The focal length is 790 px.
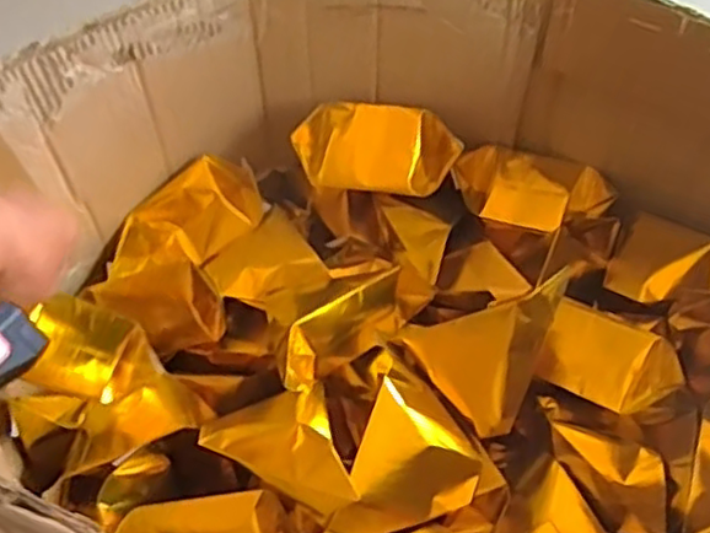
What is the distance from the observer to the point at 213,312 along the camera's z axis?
0.677 m

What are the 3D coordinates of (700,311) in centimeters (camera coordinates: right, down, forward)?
(27.2, 3.5, 59.7)

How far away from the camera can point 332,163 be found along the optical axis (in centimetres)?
70.9

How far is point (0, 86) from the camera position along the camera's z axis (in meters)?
0.571

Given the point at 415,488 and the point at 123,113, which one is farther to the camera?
the point at 123,113

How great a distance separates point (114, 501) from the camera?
596mm

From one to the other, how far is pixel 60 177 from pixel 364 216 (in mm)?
269

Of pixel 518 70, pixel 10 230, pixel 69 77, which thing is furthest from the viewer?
pixel 518 70

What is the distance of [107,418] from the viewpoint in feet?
2.065

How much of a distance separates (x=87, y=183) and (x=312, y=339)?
8.75 inches

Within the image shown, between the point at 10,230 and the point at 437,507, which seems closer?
the point at 10,230

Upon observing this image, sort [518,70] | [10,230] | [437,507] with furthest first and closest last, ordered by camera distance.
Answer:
[518,70] > [437,507] > [10,230]

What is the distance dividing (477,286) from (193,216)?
10.16 inches

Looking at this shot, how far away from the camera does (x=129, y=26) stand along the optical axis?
0.607m

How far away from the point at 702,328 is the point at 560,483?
0.167 meters

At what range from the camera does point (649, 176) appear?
2.231 feet

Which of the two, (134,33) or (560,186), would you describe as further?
(560,186)

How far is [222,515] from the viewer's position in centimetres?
56.8

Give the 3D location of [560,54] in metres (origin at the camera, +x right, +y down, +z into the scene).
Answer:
(0.168, -0.171, 0.648)

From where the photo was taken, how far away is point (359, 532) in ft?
1.809

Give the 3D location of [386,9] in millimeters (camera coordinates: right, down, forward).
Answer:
(27, -201, 650)

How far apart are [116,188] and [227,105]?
117 millimetres

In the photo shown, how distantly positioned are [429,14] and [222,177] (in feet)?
0.750
